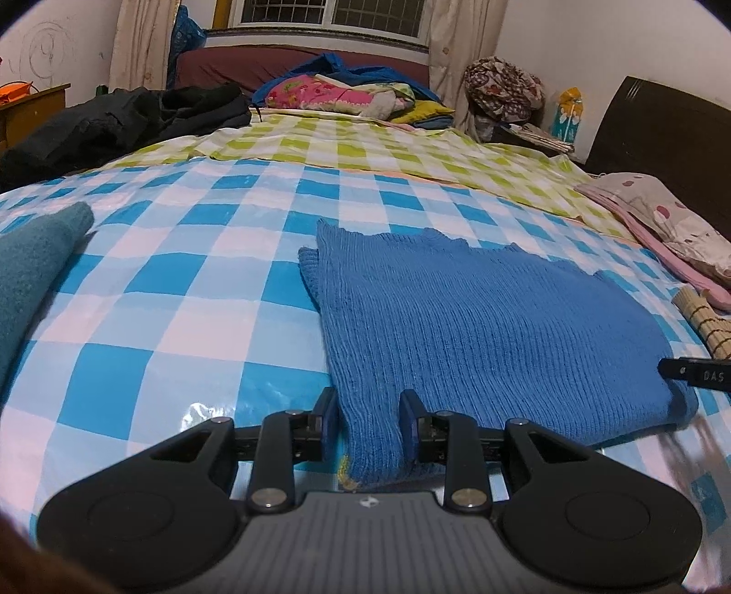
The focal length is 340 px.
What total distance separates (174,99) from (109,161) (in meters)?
0.288

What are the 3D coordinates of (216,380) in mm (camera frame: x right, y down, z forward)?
(-80, 33, 165)

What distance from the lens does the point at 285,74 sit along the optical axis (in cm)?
148.4

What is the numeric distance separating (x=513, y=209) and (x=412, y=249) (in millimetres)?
353

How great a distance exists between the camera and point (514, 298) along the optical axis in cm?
23.8

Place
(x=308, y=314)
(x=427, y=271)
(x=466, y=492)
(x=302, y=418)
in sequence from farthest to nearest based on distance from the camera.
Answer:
(x=427, y=271)
(x=308, y=314)
(x=302, y=418)
(x=466, y=492)

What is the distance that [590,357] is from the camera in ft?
0.682

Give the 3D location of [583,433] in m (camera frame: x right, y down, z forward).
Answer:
(0.130, 0.070, 0.167)

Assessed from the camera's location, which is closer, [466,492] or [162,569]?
[162,569]

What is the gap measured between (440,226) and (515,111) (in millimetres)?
1744

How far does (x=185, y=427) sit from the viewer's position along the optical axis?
14.2cm

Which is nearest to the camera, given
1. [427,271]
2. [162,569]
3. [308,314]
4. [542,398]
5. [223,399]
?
[162,569]

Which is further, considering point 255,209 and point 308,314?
point 255,209

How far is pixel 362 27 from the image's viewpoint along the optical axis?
1639mm

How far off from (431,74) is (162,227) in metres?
2.044

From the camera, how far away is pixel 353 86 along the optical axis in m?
1.525

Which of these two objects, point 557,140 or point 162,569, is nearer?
point 162,569

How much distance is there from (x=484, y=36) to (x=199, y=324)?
2422 mm

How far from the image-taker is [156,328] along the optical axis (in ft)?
0.604

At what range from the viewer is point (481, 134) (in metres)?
1.765

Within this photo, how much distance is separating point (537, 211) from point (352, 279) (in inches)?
20.45

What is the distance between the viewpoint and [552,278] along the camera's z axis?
0.933 ft

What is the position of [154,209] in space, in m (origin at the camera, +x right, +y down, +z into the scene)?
(-0.238, -0.119, 0.311)
